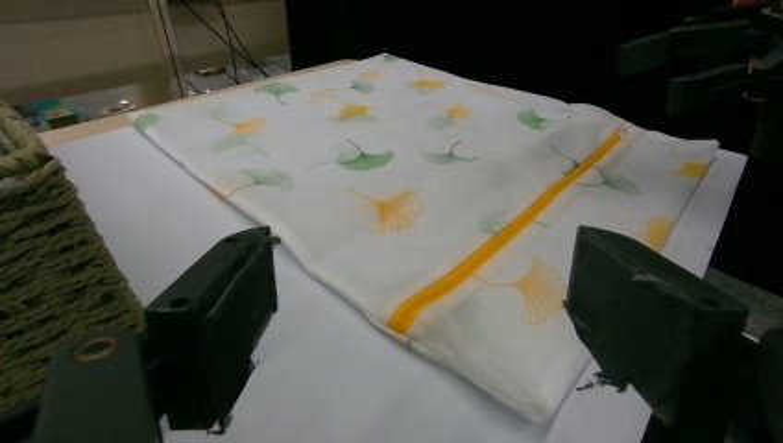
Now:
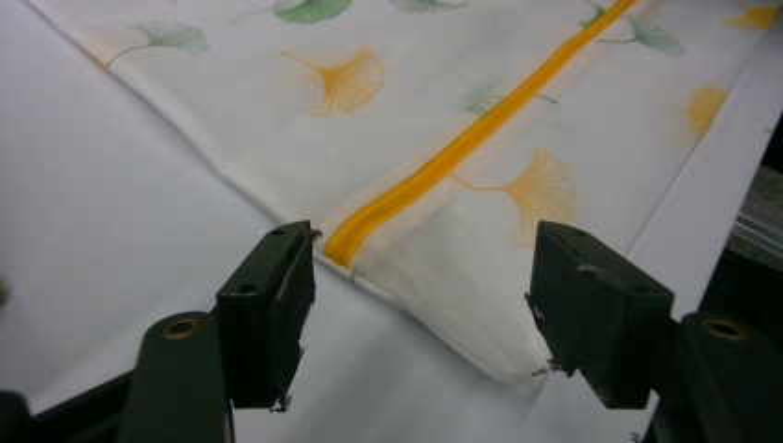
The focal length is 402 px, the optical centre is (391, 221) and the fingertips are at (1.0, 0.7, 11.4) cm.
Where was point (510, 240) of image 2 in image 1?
[520, 320]
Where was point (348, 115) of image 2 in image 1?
[397, 233]
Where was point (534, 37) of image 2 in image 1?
[528, 181]
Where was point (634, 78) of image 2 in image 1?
[604, 210]
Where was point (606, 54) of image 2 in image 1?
[583, 193]
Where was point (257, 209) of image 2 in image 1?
[337, 296]
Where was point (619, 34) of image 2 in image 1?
[591, 179]
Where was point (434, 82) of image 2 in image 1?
[458, 211]
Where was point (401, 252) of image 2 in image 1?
[443, 325]
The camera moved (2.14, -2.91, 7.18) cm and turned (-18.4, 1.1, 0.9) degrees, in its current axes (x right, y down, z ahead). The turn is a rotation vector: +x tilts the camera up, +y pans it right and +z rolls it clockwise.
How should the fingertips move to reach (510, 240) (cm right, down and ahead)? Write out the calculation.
Same point in image 1: (520, 320)
Lens distortion: small
Without the rotation = (520, 320) rotated by (18.4, -1.1, -0.9) degrees = (509, 187)
Disparity in y = 187 − 240 = -53 px
Pixels from centre = 187 − 221 = -34 px
Depth = (focal length × move down − pixels from centre × move ahead) / disparity = (402 × (-2.91) − (-34) × 7.18) / (-53) = (-1169.82 − (-244.12)) / (-53) = -925.7 / (-53) = 17.5 cm
Right of the camera = (x − centre x) × depth / focal length = (510 − 391) × 17.5 / 402 = 5.2 cm
Down from the camera = (y − centre y) × depth / focal length = (240 − 221) × 17.5 / 402 = 0.8 cm
Offset = (right, down, depth) − fingertips = (5.2, 0.8, 17.5) − (1.0, 0.7, 11.4) = (4.2, 0.1, 6.1) cm
If I closed now, would that point be between the fingertips? no
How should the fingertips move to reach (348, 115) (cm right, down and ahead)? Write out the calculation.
Same point in image 1: (397, 233)
Lens distortion: small
Without the rotation = (397, 233) rotated by (18.4, -1.1, -0.9) degrees = (388, 100)
Disparity in x = 388 − 348 = 40 px
Pixels from centre = 388 − 391 = -3 px
Depth = (focal length × move right − pixels from centre × move ahead) / disparity = (402 × 2.14 − (-3) × 7.18) / 40 = (860.28 − (-21.54)) / 40 = 881.82 / 40 = 22.0 cm
Right of the camera = (x − centre x) × depth / focal length = (348 − 391) × 22.0 / 402 = -2.4 cm
Down from the camera = (y − centre y) × depth / focal length = (115 − 221) × 22.0 / 402 = -5.8 cm
Offset = (right, down, depth) − fingertips = (-2.4, -5.8, 22.0) − (1.0, 0.7, 11.4) = (-3.4, -6.5, 10.6) cm
If I closed now, would that point be between the fingertips? no
